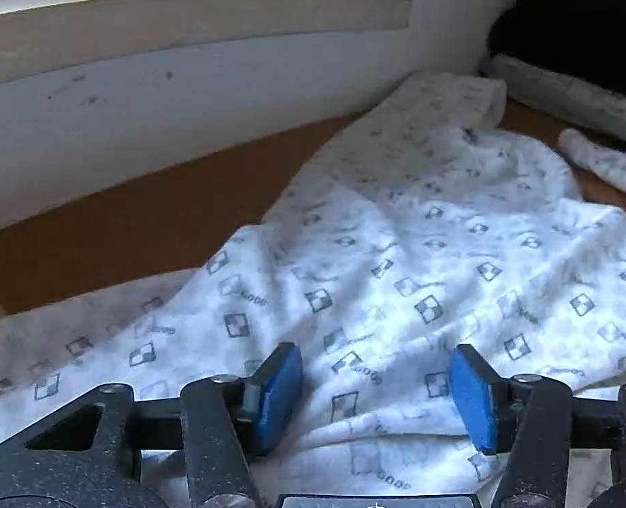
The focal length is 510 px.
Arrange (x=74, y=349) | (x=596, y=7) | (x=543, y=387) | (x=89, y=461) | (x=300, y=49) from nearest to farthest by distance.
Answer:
(x=89, y=461), (x=543, y=387), (x=74, y=349), (x=300, y=49), (x=596, y=7)

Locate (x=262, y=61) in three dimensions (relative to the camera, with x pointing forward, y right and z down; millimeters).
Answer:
(323, -35, -128)

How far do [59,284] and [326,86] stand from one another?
0.266 m

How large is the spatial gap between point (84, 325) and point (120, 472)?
4.61 inches

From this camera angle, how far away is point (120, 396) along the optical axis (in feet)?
0.306

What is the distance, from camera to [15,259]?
0.213m

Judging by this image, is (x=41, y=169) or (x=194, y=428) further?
(x=41, y=169)

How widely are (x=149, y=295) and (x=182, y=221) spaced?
0.248ft

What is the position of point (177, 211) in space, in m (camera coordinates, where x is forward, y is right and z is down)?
(0.265, -0.072, -0.022)

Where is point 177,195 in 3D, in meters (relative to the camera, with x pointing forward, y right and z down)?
(0.278, -0.076, -0.032)

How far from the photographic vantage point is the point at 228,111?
1.051 ft

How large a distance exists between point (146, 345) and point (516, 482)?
0.135 m

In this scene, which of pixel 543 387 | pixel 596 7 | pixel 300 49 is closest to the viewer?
pixel 543 387

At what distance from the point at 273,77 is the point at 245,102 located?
0.030 meters

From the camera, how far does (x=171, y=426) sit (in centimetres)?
9.3

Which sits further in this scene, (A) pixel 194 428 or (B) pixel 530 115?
(B) pixel 530 115

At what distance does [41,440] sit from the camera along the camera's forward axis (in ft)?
0.254

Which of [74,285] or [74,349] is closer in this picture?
[74,349]

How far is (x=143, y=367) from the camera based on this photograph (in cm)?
16.0

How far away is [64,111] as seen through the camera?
229 millimetres

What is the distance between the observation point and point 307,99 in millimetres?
379

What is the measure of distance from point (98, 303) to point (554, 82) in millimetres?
574

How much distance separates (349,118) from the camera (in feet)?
1.393
